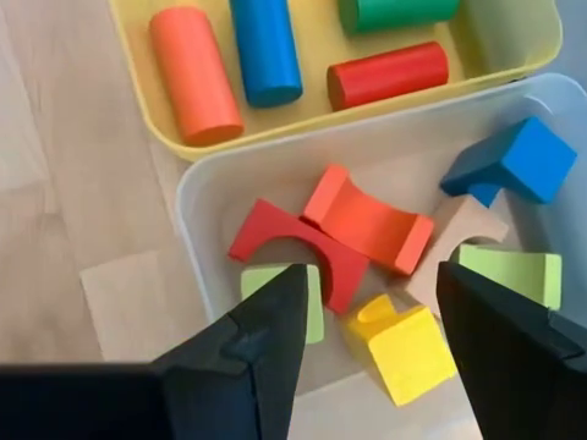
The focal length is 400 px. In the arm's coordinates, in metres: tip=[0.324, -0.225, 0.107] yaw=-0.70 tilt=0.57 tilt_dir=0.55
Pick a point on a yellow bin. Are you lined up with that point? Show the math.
Yellow bin: at (499, 38)
Where the gripper would land: (318, 291)
Gap right in the picture ≈ 0.091 m
Gap up in the picture ≈ 0.132 m
Picture right, in the arm's axes = (cos(yaw), sin(yaw)) = (cos(-0.70), sin(-0.70)) = (0.765, -0.644)
Picture up, in the arm's axes = (-sin(yaw), cos(yaw)) = (0.644, 0.765)
Move = gap right * picture right + gap up * picture up = 0.091 * (0.765, -0.644) + 0.132 * (0.644, 0.765) = (0.155, 0.042) m
Target = tip + move = (0.324, -0.225) + (0.155, 0.042) = (0.479, -0.183) m
Distance to move = sqrt(0.155^2 + 0.042^2) = 0.161 m
Lined up (within 0.02 m)? 0.161 >= 0.02, so no
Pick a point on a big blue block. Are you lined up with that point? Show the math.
Big blue block: at (521, 160)
Where the gripper would land: (318, 291)
Gap right in the picture ≈ 0.084 m
Gap up in the picture ≈ 0.057 m
Picture right, in the arm's axes = (cos(yaw), sin(yaw)) = (cos(-0.70), sin(-0.70)) = (0.765, -0.644)
Picture up, in the arm's axes = (-sin(yaw), cos(yaw)) = (0.644, 0.765)
Move = gap right * picture right + gap up * picture up = 0.084 * (0.765, -0.644) + 0.057 * (0.644, 0.765) = (0.101, -0.010) m
Target = tip + move = (0.324, -0.225) + (0.101, -0.010) = (0.425, -0.235) m
Distance to move = sqrt(0.101^2 + (-0.010)^2) = 0.101 m
Lined up (within 0.02 m)? 0.101 >= 0.02, so no
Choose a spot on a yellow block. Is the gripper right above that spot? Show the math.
Yellow block: at (394, 337)
Where the gripper would land: (318, 291)
Gap right in the picture ≈ 0.025 m
Gap up in the picture ≈ -0.018 m
Picture right, in the arm's axes = (cos(yaw), sin(yaw)) = (cos(-0.70), sin(-0.70)) = (0.765, -0.644)
Picture up, in the arm's axes = (-sin(yaw), cos(yaw)) = (0.644, 0.765)
Move = gap right * picture right + gap up * picture up = 0.025 * (0.765, -0.644) + (-0.018) * (0.644, 0.765) = (0.008, -0.030) m
Target = tip + move = (0.324, -0.225) + (0.008, -0.030) = (0.332, -0.255) m
Distance to move = sqrt(0.008^2 + (-0.030)^2) = 0.031 m
Lined up (within 0.02 m)? 0.031 >= 0.02, so no
